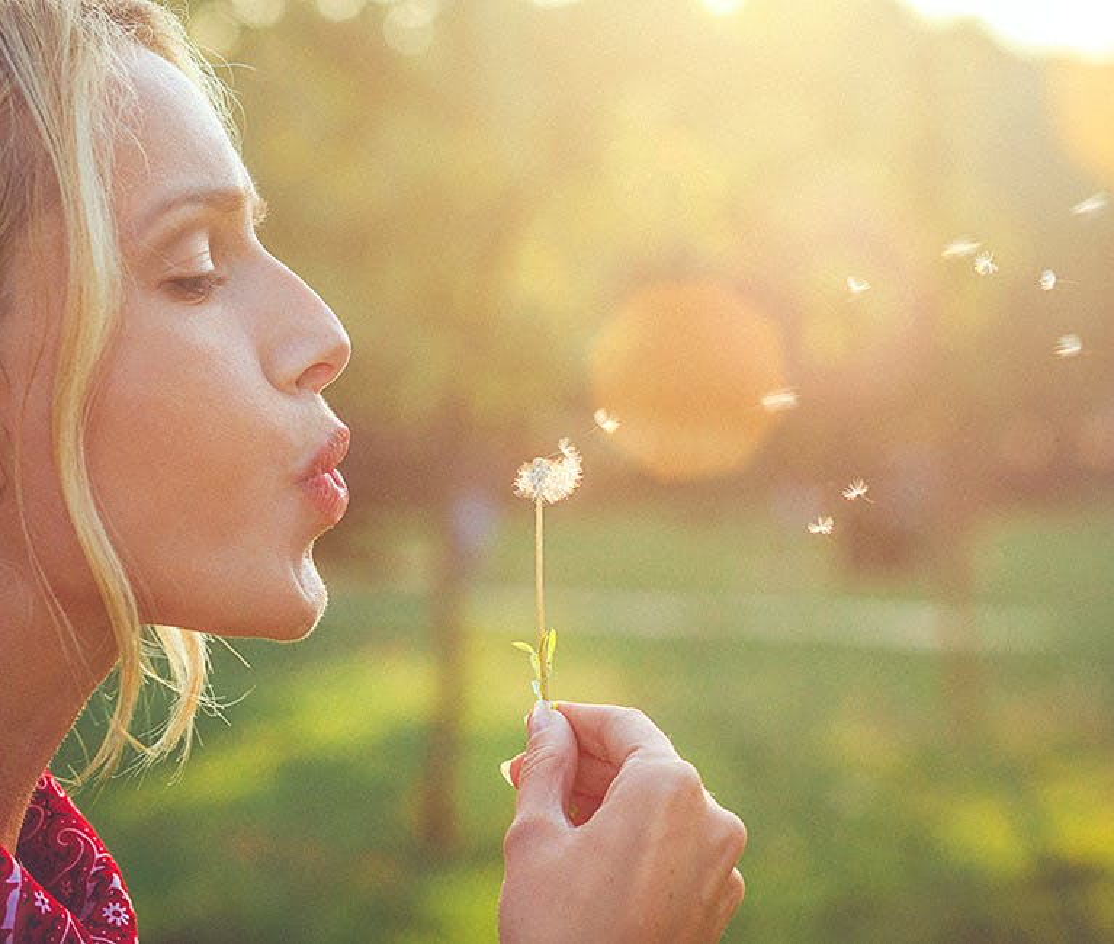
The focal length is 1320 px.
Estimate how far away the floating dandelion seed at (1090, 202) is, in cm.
235.0
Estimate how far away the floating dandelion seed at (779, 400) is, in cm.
228.3
